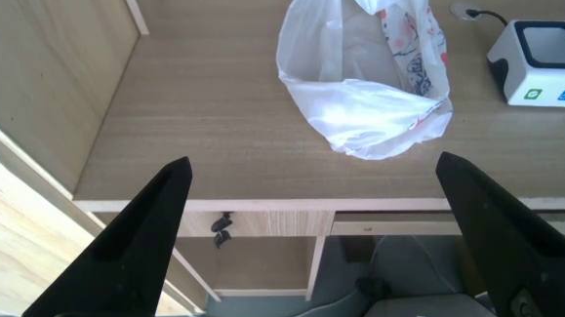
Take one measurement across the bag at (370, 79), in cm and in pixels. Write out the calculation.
Actual size ≈ 20.6 cm
Endpoints: (280, 79), (447, 79)
Size in pixels = 447 - 280 = 167 px
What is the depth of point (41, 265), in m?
0.52
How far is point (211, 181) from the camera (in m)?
0.38
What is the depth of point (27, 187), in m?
0.32
